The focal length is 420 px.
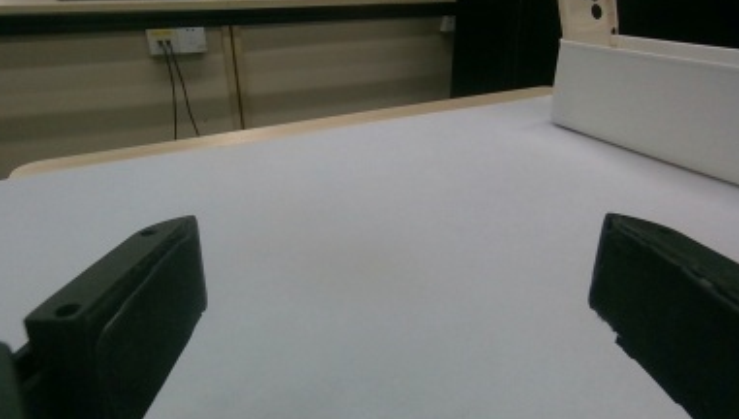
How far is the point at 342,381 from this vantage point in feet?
0.610

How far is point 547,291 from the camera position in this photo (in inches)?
9.62

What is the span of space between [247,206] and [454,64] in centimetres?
128.9

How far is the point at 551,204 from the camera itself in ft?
1.096

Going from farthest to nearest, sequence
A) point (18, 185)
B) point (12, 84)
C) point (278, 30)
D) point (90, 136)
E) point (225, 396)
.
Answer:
point (278, 30) > point (90, 136) > point (12, 84) > point (18, 185) > point (225, 396)

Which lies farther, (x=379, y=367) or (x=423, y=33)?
(x=423, y=33)

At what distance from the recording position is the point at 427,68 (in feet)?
5.990

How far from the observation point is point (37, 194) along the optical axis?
31.5 cm

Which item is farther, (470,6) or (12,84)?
(470,6)

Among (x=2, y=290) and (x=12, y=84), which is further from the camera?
(x=12, y=84)

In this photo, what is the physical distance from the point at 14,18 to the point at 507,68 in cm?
135.3

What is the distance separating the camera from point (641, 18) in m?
1.044

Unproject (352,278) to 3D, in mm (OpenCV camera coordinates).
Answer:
(-10, 40, 247)

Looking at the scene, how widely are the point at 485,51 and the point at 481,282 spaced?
134.5 cm

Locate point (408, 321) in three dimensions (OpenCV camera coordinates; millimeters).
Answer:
(20, 58, 219)

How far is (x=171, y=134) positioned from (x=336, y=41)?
685mm

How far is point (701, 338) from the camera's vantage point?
70mm

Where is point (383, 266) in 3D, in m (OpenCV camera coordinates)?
(0.008, 0.035, 0.258)

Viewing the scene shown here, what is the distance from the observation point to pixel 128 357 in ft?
0.213

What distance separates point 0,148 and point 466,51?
145.6 cm

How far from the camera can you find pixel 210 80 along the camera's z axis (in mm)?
1385

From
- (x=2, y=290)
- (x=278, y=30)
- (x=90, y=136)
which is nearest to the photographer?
(x=2, y=290)

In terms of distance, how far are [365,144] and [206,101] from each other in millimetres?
1166
